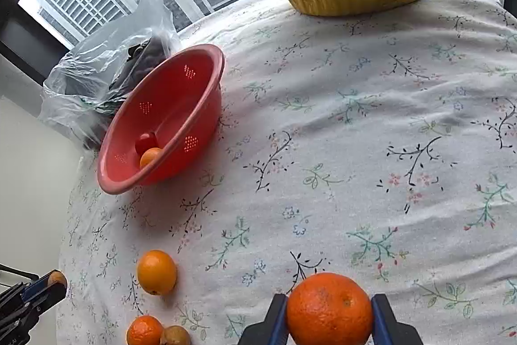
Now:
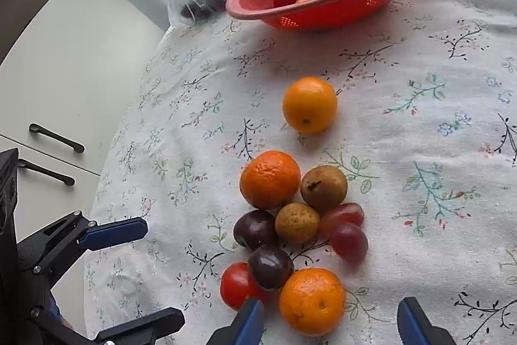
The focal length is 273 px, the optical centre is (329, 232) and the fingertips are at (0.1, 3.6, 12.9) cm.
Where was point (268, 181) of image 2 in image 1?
[139, 344]
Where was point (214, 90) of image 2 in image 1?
[111, 241]
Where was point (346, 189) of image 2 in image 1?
[189, 341]
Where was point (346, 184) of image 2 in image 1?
[187, 338]
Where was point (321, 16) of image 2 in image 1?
[160, 173]
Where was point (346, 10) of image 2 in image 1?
[175, 162]
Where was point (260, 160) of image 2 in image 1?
[134, 326]
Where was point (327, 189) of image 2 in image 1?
out of view
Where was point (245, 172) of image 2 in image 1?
[127, 335]
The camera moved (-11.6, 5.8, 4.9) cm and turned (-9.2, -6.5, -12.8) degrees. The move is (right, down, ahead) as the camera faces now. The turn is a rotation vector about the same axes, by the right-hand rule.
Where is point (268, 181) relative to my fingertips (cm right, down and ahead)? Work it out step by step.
Same point in image 1: (139, 344)
Lens distortion: too large to triangulate
Depth ≈ 15.3 cm
Right of the camera ≈ -3.5 cm
Down from the camera ≈ -3.0 cm
Offset = (right, down, depth) - fingertips = (-3.5, -3.0, 15.3) - (0.1, 3.6, 12.9) = (-3.6, -6.6, 2.4) cm
Is that point where the fingertips would close? no
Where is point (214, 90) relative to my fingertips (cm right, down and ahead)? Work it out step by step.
Same point in image 1: (111, 241)
Lens distortion: too large to triangulate
Depth ≈ 24.0 cm
Right of the camera ≈ -12.0 cm
Down from the camera ≈ -14.9 cm
Offset = (right, down, depth) - fingertips = (-12.0, -14.9, 24.0) - (0.1, 3.6, 12.9) = (-12.1, -18.5, 11.1) cm
Is that point where the fingertips would close? no
